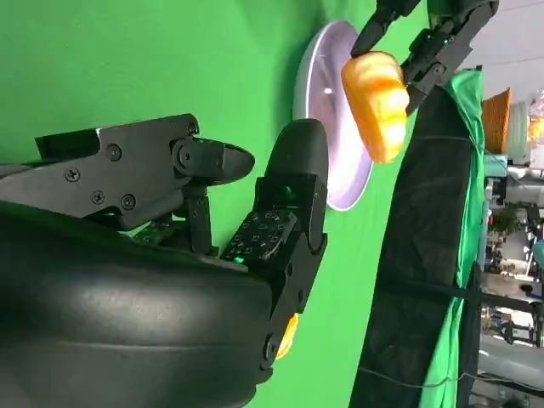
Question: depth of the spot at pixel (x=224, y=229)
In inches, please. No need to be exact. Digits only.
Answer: 10

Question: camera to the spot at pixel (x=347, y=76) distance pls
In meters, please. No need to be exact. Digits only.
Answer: 0.30

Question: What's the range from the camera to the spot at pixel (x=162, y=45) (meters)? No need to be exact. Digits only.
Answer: 0.19

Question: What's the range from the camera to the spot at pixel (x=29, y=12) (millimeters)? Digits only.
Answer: 141

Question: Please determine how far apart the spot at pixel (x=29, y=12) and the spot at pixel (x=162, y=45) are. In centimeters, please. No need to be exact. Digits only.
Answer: 7

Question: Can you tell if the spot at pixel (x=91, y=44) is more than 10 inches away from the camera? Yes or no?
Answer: no

